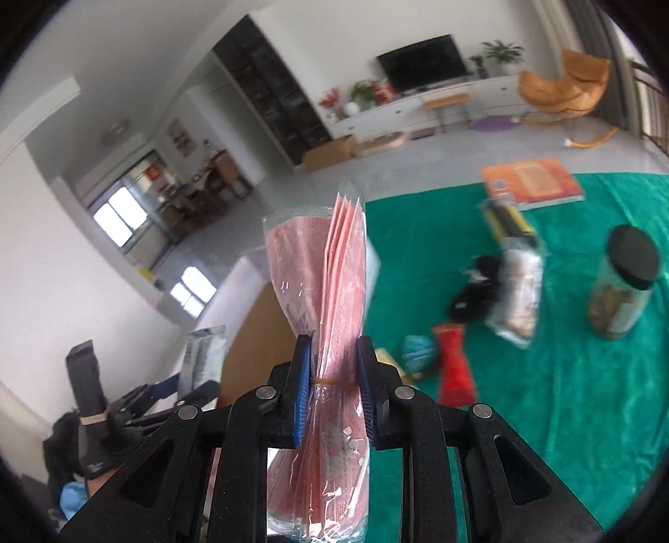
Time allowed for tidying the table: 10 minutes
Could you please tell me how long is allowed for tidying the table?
The time allowed for tidying the table is 10 minutes.

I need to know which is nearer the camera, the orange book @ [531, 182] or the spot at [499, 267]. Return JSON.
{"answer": "spot at [499, 267]"}

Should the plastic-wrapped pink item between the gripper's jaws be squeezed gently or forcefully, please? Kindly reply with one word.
Gently

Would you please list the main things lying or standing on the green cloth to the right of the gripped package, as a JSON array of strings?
["orange book", "clear jar with a dark lid", "red item", "black item", "clear plastic packet", "small teal packet"]

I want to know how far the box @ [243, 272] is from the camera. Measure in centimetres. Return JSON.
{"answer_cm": 60.4}

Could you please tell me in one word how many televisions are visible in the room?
One

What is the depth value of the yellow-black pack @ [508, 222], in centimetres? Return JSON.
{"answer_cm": 33.1}

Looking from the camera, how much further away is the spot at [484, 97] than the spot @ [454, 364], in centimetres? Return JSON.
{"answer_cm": 158.0}

